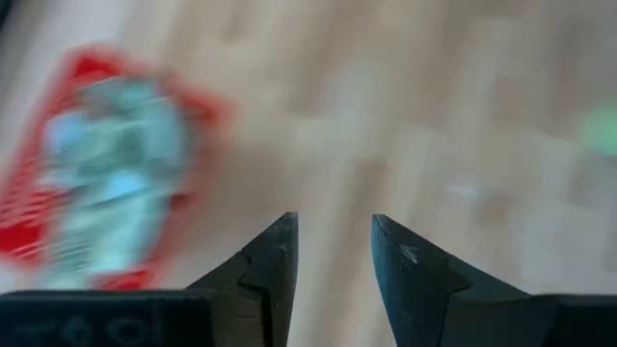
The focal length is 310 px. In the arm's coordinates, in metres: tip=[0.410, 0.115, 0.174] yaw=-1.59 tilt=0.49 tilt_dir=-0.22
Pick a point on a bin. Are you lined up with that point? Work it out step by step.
Bin: pixel (198, 110)
Going straight down, the gripper lands at: (302, 222)
Offset right in the picture ~ -0.092 m
Offset up in the picture ~ 0.095 m
Picture right, in the arm's axes = (cos(yaw), sin(yaw)) = (cos(-1.59), sin(-1.59)) = (-0.019, -1.000)
Picture up, in the arm's axes = (-sin(yaw), cos(yaw)) = (1.000, -0.019)
Move = offset right * picture right + offset up * picture up = -0.092 * (-0.019, -1.000) + 0.095 * (1.000, -0.019) = (0.097, 0.090) m
Target = tip + move = (0.410, 0.115) + (0.097, 0.090) = (0.507, 0.205) m
Distance to move = sqrt(0.097**2 + 0.090**2) = 0.132 m
Lined up (within 0.02 m)? 0.132 >= 0.02, so no
